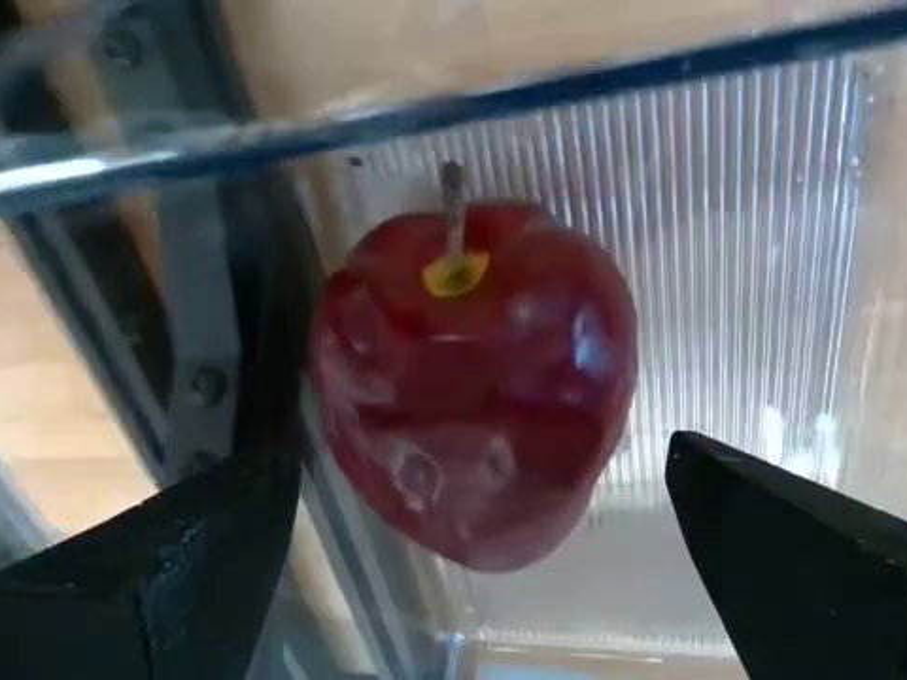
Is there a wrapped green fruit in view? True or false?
false

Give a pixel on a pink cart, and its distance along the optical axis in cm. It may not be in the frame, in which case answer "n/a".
n/a

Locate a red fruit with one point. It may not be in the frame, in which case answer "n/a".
(475,386)

